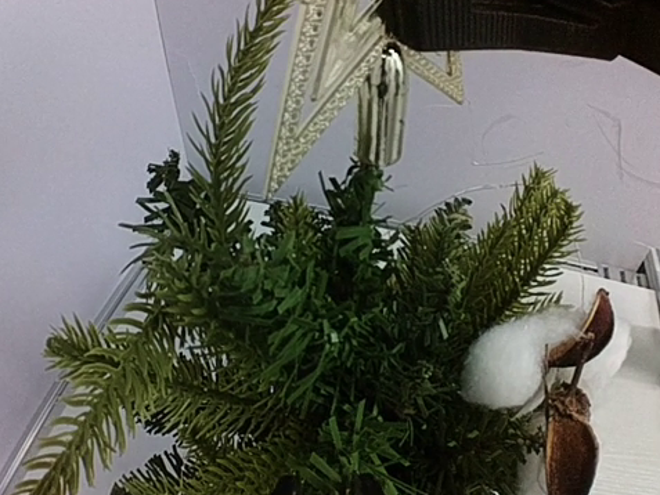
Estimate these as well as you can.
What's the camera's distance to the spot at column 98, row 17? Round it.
47 cm.

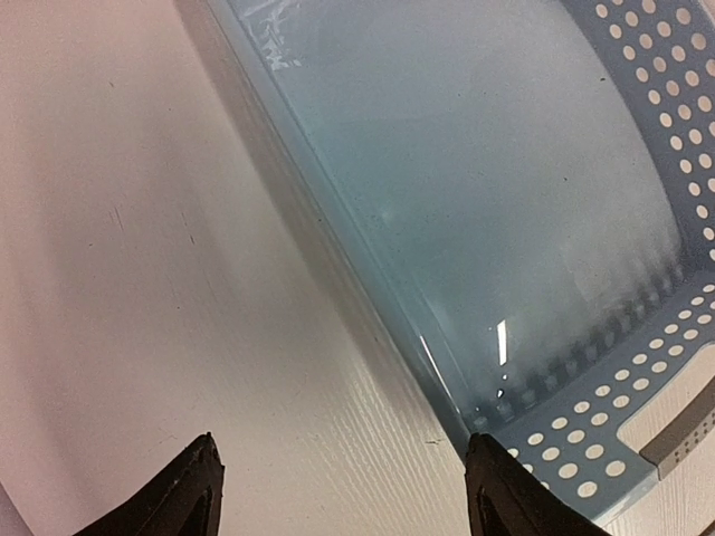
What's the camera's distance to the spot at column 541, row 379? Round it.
18 cm.

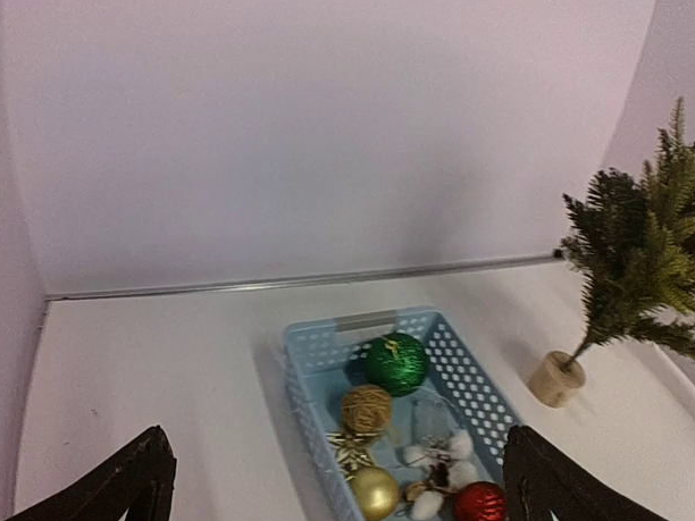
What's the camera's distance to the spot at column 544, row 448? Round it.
8 cm.

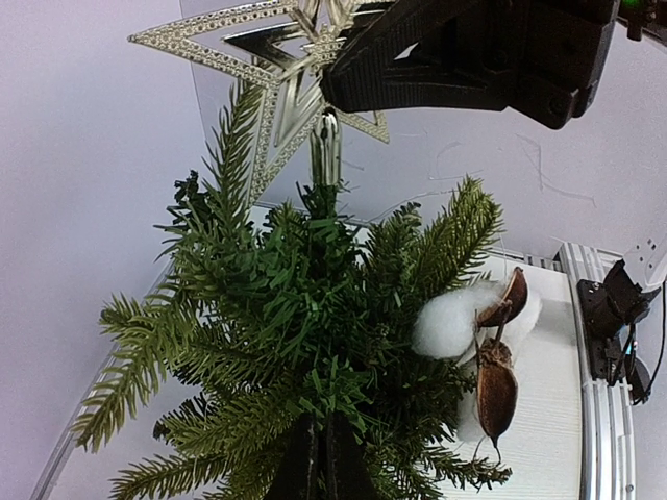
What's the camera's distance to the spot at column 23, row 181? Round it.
32 cm.

